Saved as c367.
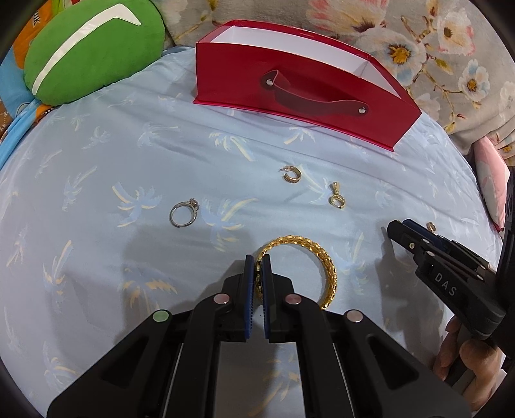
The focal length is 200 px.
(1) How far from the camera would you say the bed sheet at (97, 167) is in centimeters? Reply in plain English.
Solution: It's 15.0 centimeters away.
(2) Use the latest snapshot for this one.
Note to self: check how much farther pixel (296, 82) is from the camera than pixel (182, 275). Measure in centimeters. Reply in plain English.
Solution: Pixel (296, 82) is 8.5 centimeters farther back.
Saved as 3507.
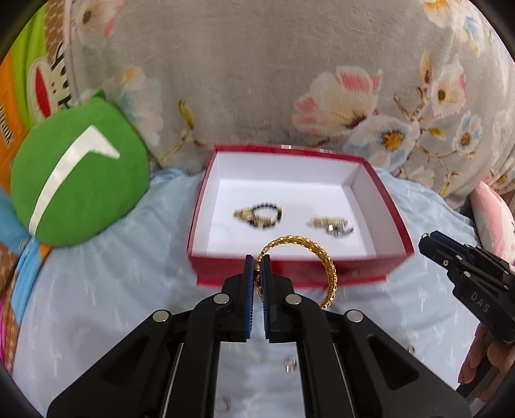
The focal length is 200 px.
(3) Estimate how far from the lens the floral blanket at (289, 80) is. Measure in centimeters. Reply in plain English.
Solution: I'd estimate 30.8 centimeters.
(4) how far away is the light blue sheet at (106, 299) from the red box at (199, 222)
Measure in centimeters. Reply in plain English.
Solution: Somewhere around 20.6 centimeters.
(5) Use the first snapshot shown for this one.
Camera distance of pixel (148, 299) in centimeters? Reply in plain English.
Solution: About 10.3 centimeters from the camera.
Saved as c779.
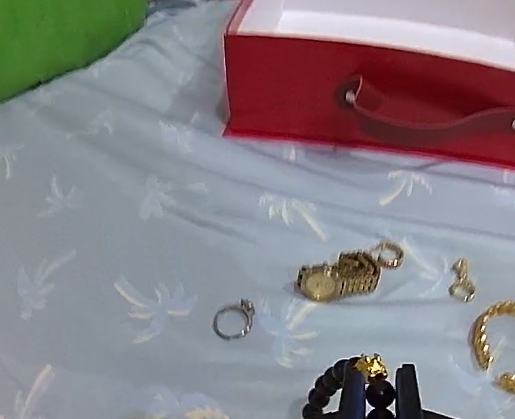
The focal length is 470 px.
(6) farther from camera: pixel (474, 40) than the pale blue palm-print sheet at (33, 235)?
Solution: yes
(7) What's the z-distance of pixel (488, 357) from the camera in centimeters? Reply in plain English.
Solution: Around 21.8 centimeters.
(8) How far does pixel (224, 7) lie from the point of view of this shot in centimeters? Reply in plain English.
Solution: 53.5 centimeters, roughly.
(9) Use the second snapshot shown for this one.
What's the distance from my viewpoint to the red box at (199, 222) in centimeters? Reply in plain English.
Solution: About 27.1 centimeters.
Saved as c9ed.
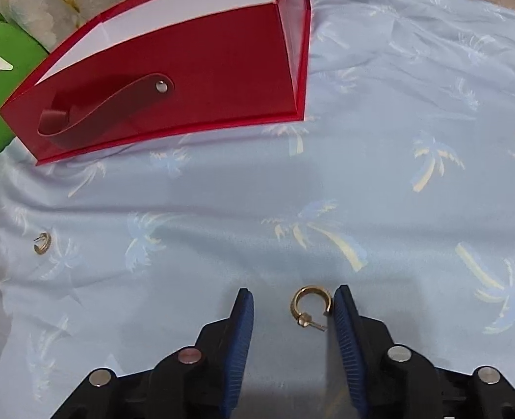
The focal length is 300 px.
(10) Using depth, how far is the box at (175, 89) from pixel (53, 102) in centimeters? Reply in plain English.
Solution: Just about 13.3 centimeters.
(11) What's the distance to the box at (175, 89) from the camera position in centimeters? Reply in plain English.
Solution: Around 21.3 centimeters.
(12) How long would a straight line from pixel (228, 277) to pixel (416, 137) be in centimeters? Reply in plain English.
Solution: approx 15.1 centimeters
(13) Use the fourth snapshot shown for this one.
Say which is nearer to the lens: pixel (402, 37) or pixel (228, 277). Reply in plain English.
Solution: Pixel (228, 277), by the look of it.
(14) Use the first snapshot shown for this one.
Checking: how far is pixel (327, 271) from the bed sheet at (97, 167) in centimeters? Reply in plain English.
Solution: That's roughly 23.3 centimeters.
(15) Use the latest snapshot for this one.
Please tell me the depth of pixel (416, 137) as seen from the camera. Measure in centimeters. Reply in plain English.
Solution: 18.1 centimeters, roughly.
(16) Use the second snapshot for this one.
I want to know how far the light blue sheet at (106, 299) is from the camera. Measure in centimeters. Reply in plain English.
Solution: I'd estimate 22.1 centimeters.
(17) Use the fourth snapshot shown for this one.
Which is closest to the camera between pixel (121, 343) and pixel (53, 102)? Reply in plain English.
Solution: pixel (121, 343)
